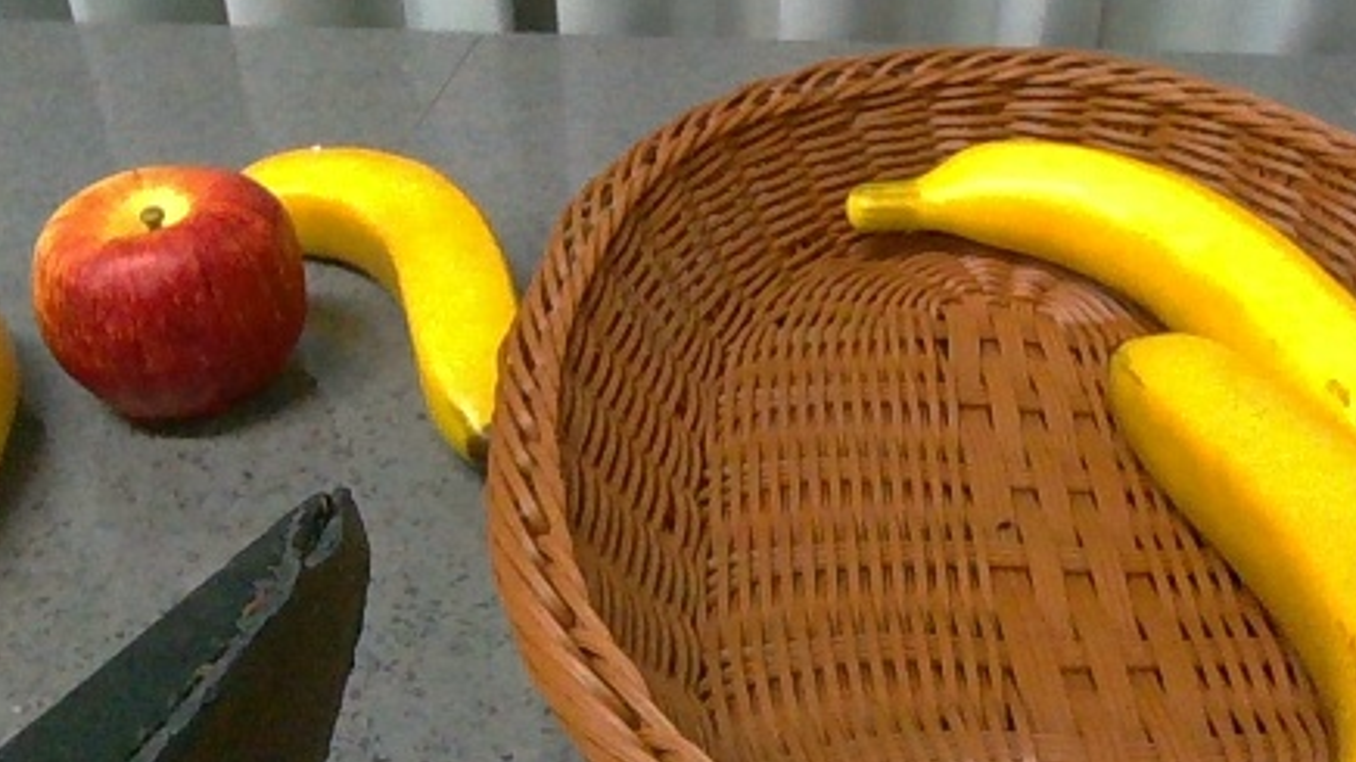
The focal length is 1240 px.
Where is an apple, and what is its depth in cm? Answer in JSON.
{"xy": [163, 269], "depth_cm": 32.6}
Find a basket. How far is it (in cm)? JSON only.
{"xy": [863, 611], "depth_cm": 28.1}
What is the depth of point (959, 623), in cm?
27.8
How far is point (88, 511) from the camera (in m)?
0.323
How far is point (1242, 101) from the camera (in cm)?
39.0
